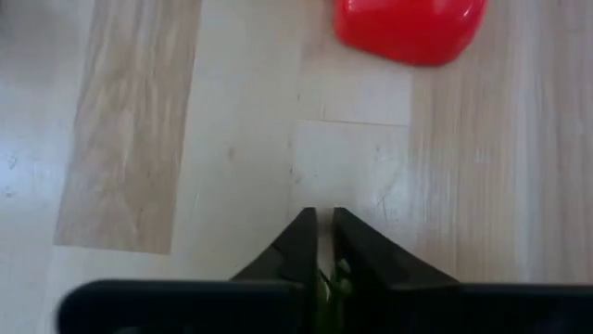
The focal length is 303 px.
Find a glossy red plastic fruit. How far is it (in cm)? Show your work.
Position in the image: (411, 27)
Endpoints: (335, 33), (475, 33)
Size in pixels = 475 − 335 = 140 px
Physical size ≈ 4.9 cm
Depth = focal length × physical size / size in pixels = 303 × 4.9 / 140 = 10.6 cm
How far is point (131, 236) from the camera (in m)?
0.114
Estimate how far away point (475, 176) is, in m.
0.111
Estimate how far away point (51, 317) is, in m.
0.112
